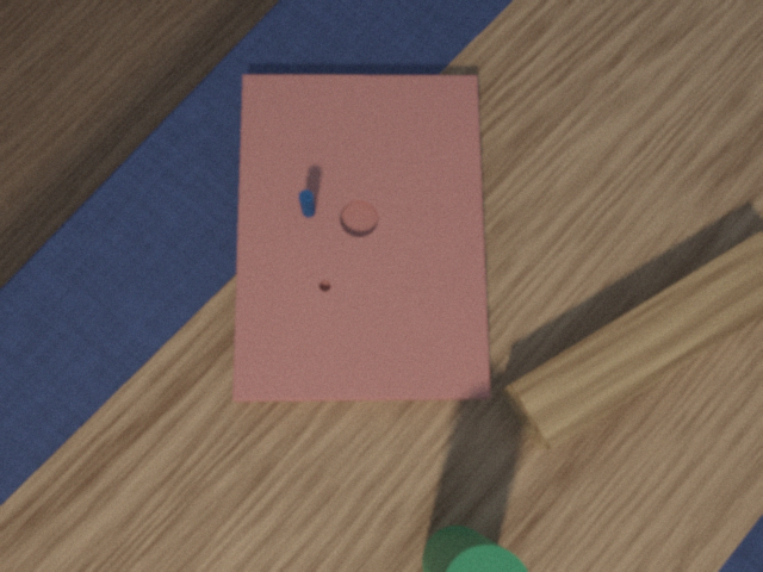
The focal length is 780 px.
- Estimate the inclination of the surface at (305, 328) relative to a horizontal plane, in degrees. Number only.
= 0
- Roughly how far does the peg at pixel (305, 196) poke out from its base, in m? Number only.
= 0.018
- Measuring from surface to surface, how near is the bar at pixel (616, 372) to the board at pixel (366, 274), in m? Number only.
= 0.006
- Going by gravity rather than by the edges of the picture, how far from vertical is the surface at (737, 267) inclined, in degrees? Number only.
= 90
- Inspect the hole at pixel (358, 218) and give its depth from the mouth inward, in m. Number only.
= 0.004
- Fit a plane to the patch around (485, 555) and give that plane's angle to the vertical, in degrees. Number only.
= 90
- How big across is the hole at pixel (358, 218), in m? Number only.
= 0.016
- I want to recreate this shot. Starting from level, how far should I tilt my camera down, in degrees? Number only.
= 77
